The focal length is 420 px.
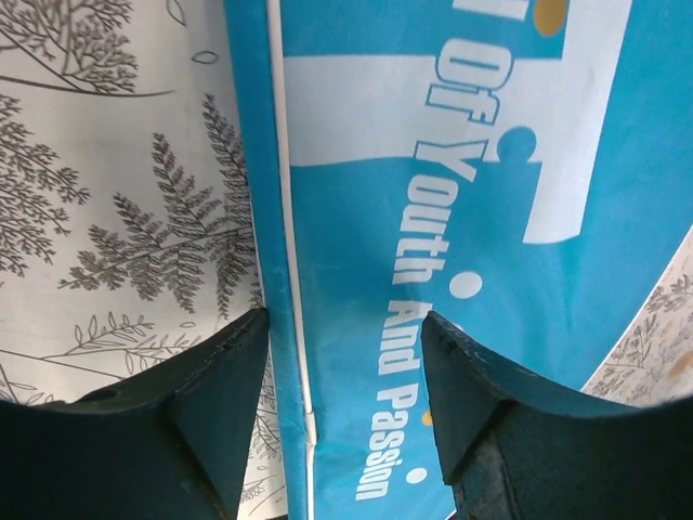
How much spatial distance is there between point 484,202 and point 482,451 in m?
0.08

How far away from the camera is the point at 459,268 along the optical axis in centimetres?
14.6

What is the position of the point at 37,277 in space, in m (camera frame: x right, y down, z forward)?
(-0.089, 0.004, 0.120)

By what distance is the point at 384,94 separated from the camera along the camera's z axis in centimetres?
11.4

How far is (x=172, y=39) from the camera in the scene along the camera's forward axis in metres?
0.11

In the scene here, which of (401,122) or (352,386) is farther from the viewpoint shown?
(352,386)

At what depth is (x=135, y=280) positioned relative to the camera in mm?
133

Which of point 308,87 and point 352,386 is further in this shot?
point 352,386

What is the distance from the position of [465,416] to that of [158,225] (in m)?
0.10

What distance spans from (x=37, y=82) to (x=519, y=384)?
127 millimetres

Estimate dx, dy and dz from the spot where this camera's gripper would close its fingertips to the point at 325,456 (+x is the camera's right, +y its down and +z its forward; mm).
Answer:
(-8, 61, 27)

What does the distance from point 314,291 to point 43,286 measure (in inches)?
3.14

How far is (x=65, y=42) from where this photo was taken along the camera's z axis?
0.322ft

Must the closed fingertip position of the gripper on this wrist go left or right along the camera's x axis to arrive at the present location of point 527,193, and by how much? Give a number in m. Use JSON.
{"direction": "right", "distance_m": 0.060}

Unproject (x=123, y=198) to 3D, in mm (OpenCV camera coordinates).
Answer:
(-64, -19, 120)

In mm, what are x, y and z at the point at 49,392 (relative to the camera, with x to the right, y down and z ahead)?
(-99, 43, 138)

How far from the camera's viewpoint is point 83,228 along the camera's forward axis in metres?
0.12

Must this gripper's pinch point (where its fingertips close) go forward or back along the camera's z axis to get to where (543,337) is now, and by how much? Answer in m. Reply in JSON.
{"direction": "forward", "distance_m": 0.019}

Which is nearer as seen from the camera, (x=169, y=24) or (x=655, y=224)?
(x=169, y=24)

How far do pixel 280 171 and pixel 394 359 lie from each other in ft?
0.27

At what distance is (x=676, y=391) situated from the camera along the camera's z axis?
1.567ft

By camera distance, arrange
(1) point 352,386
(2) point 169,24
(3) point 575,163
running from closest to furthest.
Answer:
1. (2) point 169,24
2. (3) point 575,163
3. (1) point 352,386

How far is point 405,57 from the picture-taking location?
111mm

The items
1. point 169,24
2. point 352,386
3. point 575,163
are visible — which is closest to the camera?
point 169,24

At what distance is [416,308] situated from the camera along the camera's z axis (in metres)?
0.15

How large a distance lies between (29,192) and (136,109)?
3.5cm

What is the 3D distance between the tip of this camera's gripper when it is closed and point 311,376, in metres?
0.03
